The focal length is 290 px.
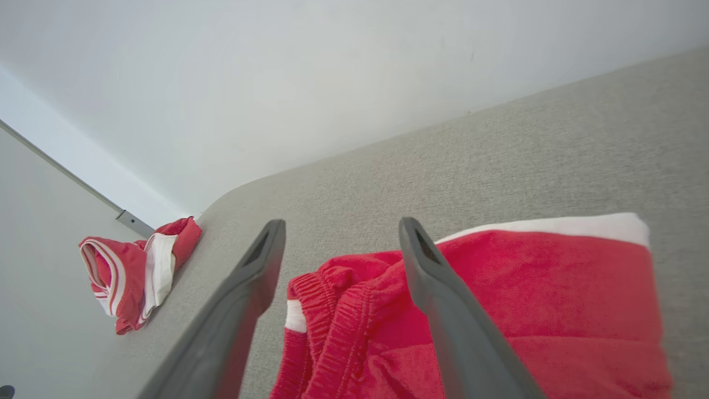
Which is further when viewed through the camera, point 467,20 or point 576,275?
point 467,20

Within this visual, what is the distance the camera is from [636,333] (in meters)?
0.091

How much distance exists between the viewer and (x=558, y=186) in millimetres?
189

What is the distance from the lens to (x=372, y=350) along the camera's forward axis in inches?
5.49

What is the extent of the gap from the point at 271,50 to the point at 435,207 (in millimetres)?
457

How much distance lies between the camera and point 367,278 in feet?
0.530

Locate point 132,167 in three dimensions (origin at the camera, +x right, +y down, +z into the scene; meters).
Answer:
(-0.759, -0.109, 0.960)

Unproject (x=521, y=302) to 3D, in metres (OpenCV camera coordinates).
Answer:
(0.068, 0.042, 0.113)

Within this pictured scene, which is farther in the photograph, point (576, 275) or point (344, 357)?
point (344, 357)

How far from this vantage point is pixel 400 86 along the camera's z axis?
19.72 inches

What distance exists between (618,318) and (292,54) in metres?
0.560

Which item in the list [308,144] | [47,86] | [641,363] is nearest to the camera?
[641,363]

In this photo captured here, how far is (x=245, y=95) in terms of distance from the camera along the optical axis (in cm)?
61.7

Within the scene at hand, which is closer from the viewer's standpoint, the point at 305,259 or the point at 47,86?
the point at 305,259

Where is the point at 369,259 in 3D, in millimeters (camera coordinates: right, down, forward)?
(9, 36, 169)

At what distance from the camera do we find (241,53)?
0.550 meters

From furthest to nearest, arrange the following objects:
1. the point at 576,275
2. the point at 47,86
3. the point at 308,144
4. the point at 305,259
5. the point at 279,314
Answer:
the point at 47,86
the point at 308,144
the point at 305,259
the point at 279,314
the point at 576,275

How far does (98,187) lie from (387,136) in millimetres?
985

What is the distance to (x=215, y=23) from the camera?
52.5 centimetres

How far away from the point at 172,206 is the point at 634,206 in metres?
1.258

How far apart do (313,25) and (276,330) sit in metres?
0.462

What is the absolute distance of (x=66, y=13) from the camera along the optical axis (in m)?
0.603

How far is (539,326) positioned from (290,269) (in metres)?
0.215
